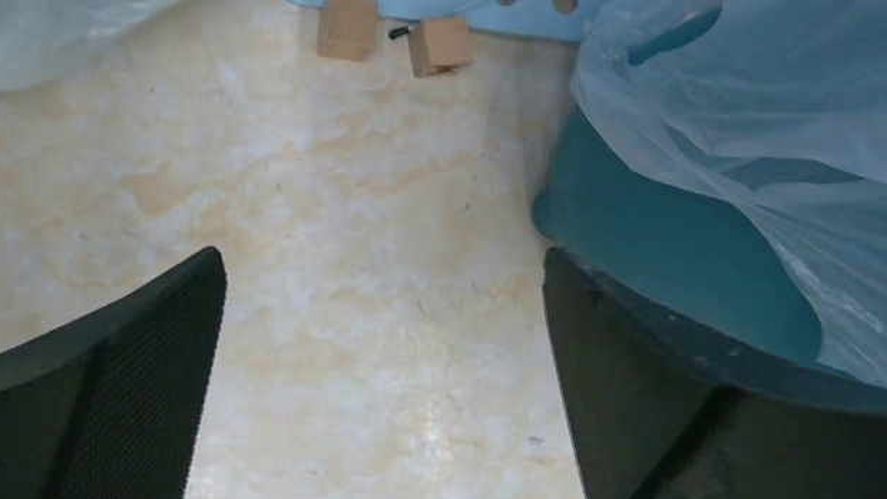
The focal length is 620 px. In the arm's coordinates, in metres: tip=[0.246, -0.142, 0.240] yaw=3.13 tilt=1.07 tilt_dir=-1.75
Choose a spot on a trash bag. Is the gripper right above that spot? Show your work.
Trash bag: at (801, 115)
Going straight down, the gripper lands at: (269, 282)
Error right in the image ≈ 0.136 m
Error up in the image ≈ 0.049 m
Image right, in the arm's axes = (cos(yaw), sin(yaw)) = (cos(3.13), sin(3.13)) = (-1.000, 0.012)
Image up, in the arm's axes = (-sin(yaw), cos(yaw)) = (-0.012, -1.000)
Move = error right × image right + error up × image up = 0.136 × (-1.000, 0.012) + 0.049 × (-0.012, -1.000) = (-0.137, -0.047) m
Target = tip + move = (0.246, -0.142) + (-0.137, -0.047) = (0.109, -0.189) m
Distance to move = √((-0.137)² + (-0.047)²) = 0.145 m
Lined up (within 0.02 m)? 0.145 ≥ 0.02, so no
